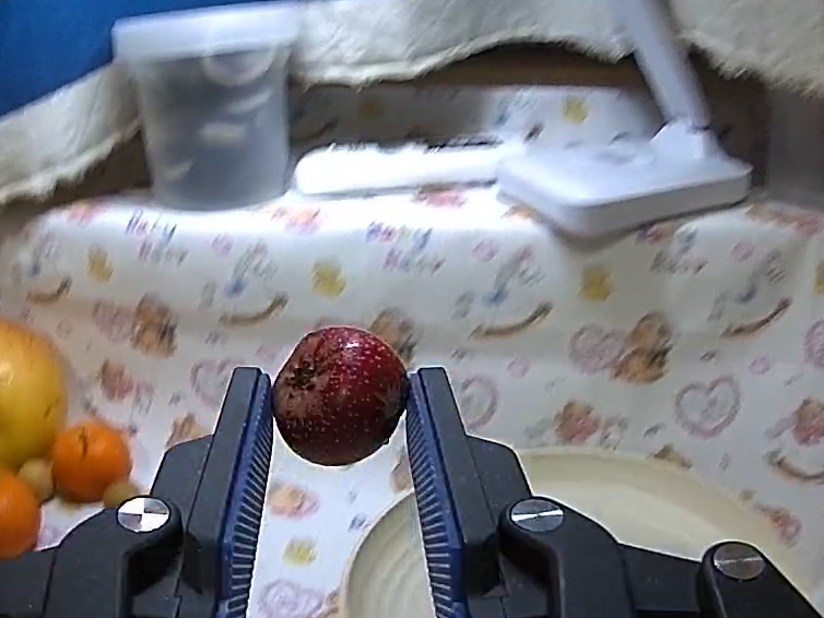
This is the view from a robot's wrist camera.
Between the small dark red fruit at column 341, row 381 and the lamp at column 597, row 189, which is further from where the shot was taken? the lamp
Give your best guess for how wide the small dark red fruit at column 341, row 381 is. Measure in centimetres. 2.3 centimetres
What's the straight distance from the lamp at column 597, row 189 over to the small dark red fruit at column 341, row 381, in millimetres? 219 millimetres
